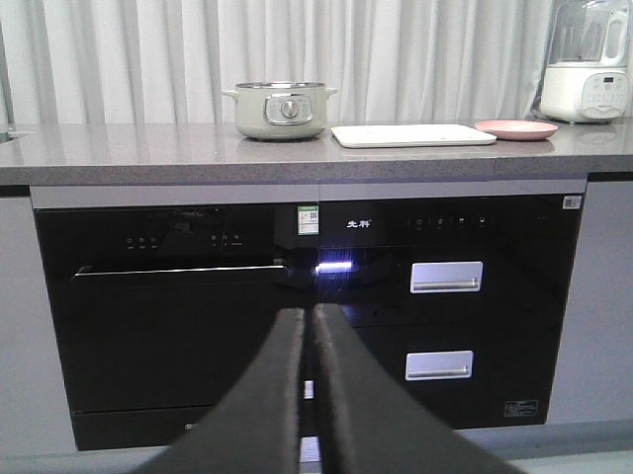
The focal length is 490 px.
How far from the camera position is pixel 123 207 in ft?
3.342

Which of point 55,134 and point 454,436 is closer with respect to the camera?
point 454,436

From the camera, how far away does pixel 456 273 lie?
3.706 feet

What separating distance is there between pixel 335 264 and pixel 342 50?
30.63 inches

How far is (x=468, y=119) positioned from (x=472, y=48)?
225 mm

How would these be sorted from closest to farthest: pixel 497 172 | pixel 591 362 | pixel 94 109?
pixel 497 172, pixel 591 362, pixel 94 109

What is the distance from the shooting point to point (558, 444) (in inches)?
51.83

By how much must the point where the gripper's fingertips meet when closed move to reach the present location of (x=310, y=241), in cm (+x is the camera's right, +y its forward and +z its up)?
(1.0, 95.6, -2.9)

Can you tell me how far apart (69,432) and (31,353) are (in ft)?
0.827

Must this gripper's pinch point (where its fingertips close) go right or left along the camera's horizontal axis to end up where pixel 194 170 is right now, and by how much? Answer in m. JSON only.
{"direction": "left", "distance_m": 0.227}

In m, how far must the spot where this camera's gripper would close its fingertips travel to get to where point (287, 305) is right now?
1.012

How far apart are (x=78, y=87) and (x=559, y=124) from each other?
58.31 inches

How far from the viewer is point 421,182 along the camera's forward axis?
3.443 ft

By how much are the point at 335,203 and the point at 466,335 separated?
467 mm

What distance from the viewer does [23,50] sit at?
150.0 centimetres

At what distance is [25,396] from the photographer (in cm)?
108.9

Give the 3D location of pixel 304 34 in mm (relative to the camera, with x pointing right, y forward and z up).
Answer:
(-4, 1534, 565)

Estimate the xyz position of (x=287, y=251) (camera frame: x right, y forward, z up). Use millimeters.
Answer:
(-40, 1080, -81)

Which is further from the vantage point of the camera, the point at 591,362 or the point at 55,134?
the point at 55,134

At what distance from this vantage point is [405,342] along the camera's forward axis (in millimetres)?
1177

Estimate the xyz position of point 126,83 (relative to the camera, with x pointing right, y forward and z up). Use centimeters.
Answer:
(-56.8, 156.1, 41.7)

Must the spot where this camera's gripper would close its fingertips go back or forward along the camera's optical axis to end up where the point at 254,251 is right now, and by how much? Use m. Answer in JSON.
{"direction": "forward", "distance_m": 0.953}

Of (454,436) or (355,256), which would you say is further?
(355,256)

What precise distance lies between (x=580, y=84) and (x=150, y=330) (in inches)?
53.38

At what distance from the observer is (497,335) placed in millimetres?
1190

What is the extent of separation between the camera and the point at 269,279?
3.531ft

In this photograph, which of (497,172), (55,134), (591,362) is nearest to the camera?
(497,172)
